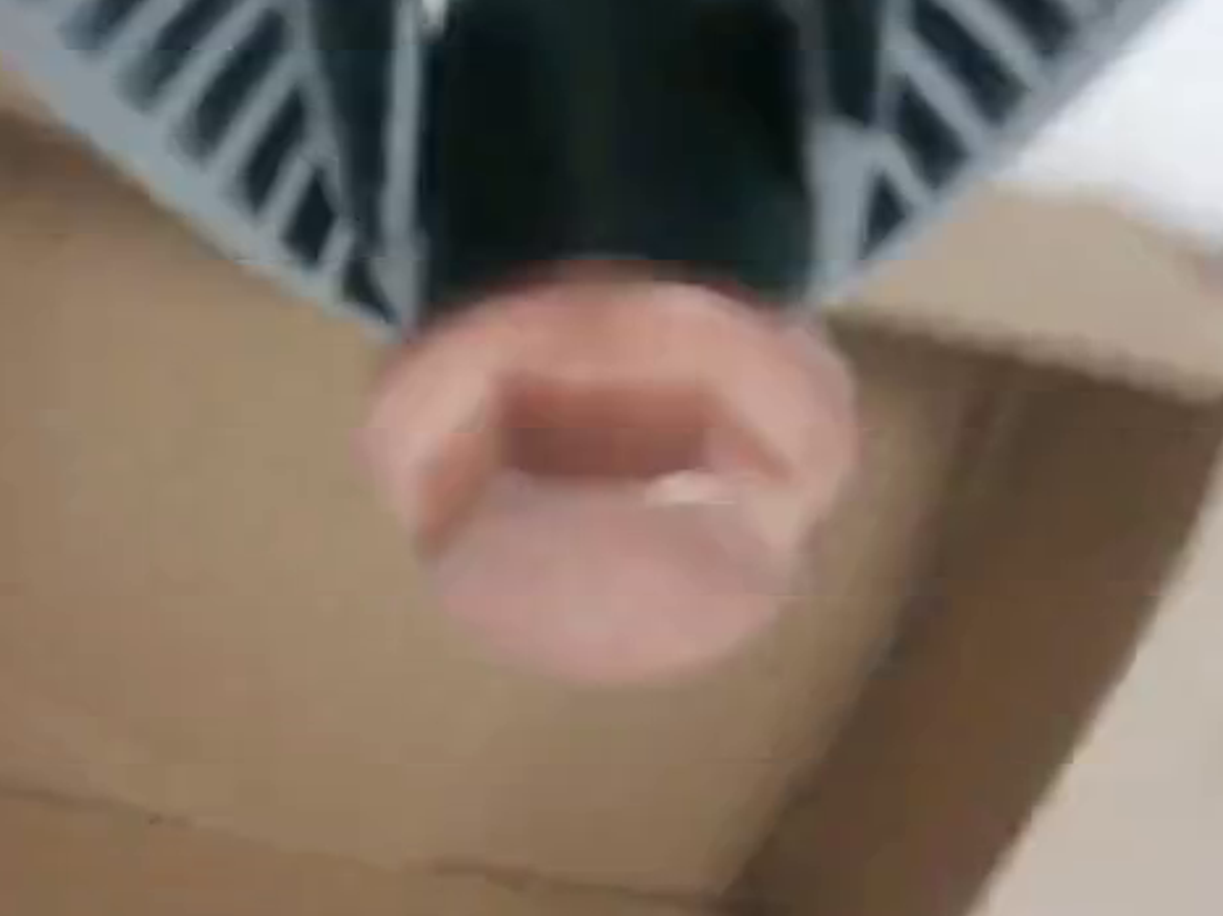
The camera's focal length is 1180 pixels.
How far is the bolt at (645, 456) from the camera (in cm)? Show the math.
Physical size ≈ 4.1 cm
Edge pixels: (431, 572), (835, 354)
Size in pixels = √((835 - 431)² + (572 - 354)²) = 459 px
Distance from the camera = focal length × physical size / size in pixels = 1180 × 4.1 / 459 = 10.5 cm
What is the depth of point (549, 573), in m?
0.109
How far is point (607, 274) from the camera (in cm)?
10.1
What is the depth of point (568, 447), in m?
0.103
